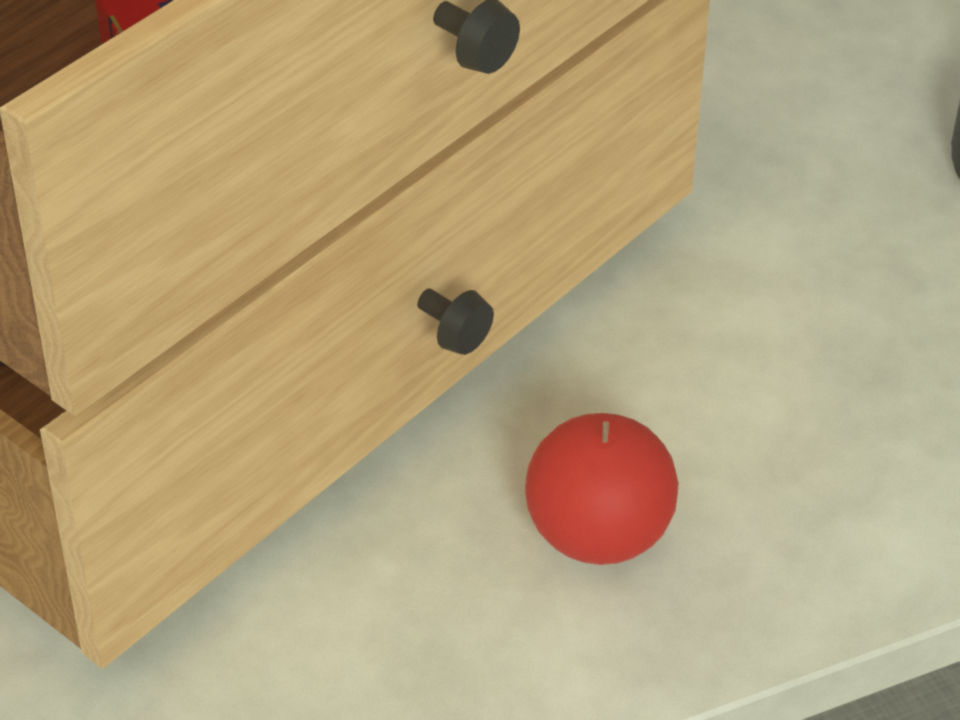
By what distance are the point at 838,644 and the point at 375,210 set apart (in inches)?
10.28

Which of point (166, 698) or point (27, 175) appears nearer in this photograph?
point (27, 175)

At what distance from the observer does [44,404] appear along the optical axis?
1.021m

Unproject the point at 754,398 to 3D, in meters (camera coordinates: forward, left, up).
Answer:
(1.055, -0.125, -0.017)

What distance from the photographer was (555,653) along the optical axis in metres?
0.952

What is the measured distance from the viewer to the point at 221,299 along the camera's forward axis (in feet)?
2.762

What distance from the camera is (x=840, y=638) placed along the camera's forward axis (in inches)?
37.75

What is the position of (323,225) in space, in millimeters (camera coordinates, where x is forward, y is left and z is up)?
(870, 59, 50)

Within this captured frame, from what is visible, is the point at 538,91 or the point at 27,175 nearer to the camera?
the point at 27,175

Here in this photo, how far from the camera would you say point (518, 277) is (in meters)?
1.031

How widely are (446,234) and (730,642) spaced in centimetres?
20.5

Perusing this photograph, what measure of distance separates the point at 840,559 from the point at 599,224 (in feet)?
0.635

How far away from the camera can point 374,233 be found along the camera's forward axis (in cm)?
92.1

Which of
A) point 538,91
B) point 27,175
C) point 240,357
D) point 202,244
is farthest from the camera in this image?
point 538,91

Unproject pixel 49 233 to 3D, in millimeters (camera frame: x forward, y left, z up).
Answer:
(749, 139, 41)

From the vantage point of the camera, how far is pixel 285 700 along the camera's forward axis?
93.5cm

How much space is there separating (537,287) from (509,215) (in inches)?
2.40

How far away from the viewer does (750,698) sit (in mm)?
938

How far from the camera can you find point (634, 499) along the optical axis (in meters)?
0.947

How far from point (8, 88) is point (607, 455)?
284 millimetres

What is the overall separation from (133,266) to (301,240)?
8.9cm

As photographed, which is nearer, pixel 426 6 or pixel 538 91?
pixel 426 6

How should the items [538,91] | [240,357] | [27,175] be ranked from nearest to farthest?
[27,175] → [240,357] → [538,91]
